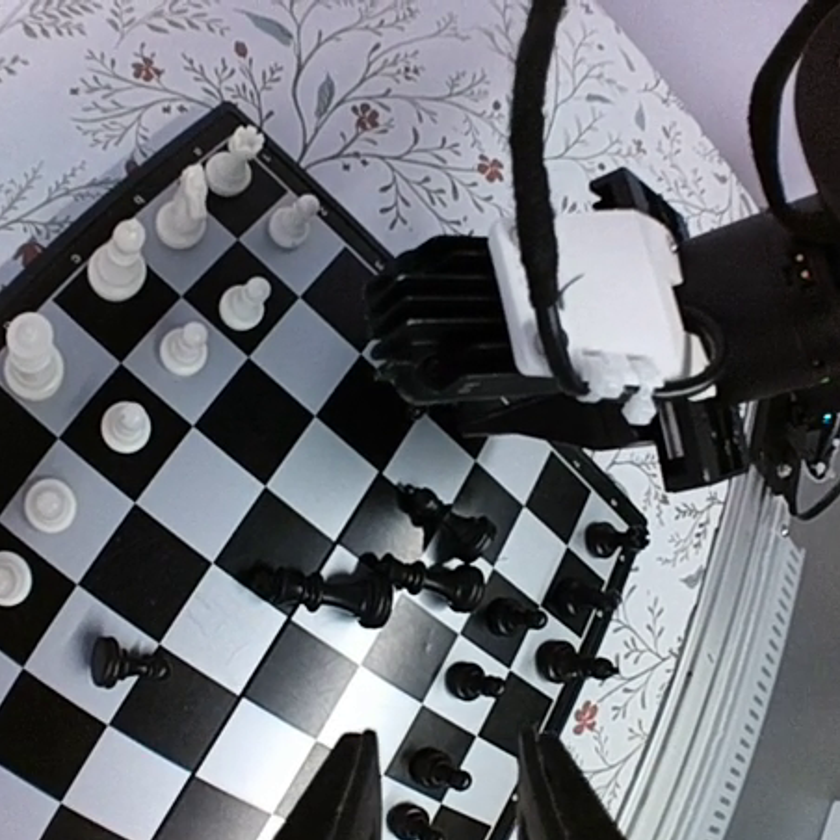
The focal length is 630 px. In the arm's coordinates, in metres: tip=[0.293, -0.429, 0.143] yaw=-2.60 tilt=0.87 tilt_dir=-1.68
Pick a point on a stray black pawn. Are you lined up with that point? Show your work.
Stray black pawn: pixel (112, 664)
Going straight down, the gripper lands at: (236, 660)
Error right in the image ≈ -0.042 m
Error up in the image ≈ 0.001 m
Image right, in the arm's axes = (cos(yaw), sin(yaw)) = (cos(-2.60), sin(-2.60)) = (-0.857, -0.516)
Image up, in the arm's axes = (-sin(yaw), cos(yaw)) = (0.516, -0.857)
Move = error right × image right + error up × image up = -0.042 × (-0.857, -0.516) + 0.001 × (0.516, -0.857) = (0.037, 0.021) m
New position = tip + move = (0.293, -0.429) + (0.037, 0.021) = (0.330, -0.408) m
Length of the move = √(0.037² + 0.021²) = 0.043 m
Lined up (within 0.02 m)? 0.043 ≥ 0.02, so no
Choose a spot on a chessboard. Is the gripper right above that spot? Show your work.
Chessboard: pixel (142, 785)
Going straight down, the gripper lands at: (236, 660)
Error right in the image ≈ -0.032 m
Error up in the image ≈ -0.042 m
Image right, in the arm's axes = (cos(yaw), sin(yaw)) = (cos(-2.60), sin(-2.60)) = (-0.857, -0.516)
Image up, in the arm's axes = (-sin(yaw), cos(yaw)) = (0.516, -0.857)
Move = error right × image right + error up × image up = -0.032 × (-0.857, -0.516) + (-0.042) × (0.516, -0.857) = (0.006, 0.053) m
New position = tip + move = (0.293, -0.429) + (0.006, 0.053) = (0.299, -0.376) m
Length of the move = √(0.006² + 0.053²) = 0.053 m
Lined up (within 0.02 m)? 0.053 ≥ 0.02, so no
